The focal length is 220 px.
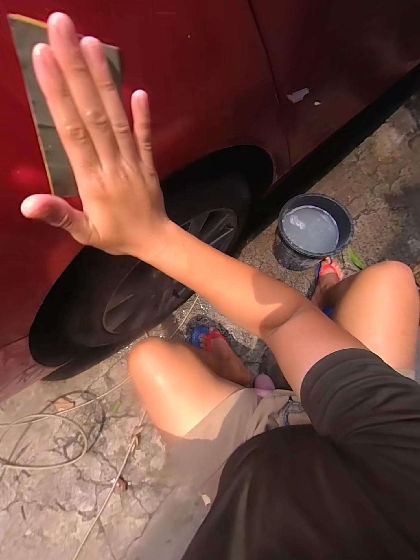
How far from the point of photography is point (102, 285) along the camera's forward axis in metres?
0.457

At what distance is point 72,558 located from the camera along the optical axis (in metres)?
0.745

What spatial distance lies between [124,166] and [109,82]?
0.200ft

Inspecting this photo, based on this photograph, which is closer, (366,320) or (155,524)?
(366,320)

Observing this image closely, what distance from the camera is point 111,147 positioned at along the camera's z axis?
7.90 inches

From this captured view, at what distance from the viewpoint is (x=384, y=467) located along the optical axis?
0.155 m

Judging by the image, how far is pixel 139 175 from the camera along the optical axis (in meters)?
0.227

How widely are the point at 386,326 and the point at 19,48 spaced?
627 mm

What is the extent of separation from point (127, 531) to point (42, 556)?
0.284m

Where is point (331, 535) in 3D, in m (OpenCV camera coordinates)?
(0.083, 0.175, 0.154)

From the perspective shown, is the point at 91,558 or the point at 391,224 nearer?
the point at 91,558

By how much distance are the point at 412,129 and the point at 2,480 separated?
2503 millimetres

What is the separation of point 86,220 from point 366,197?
4.394 feet

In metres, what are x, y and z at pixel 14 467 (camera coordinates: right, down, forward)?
(-0.717, 0.685, 0.821)

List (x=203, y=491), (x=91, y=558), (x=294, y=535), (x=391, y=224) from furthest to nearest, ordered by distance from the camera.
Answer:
(x=391, y=224)
(x=91, y=558)
(x=203, y=491)
(x=294, y=535)

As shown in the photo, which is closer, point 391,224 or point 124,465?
point 124,465

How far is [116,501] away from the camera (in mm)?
794

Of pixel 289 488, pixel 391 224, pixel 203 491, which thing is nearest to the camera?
pixel 289 488

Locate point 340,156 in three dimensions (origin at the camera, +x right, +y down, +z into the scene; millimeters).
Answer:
(668, -635, 1153)

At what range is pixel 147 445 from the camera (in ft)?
2.728

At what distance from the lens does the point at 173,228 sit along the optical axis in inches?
10.69

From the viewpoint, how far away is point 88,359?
2.954 feet

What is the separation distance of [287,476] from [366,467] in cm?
7.4
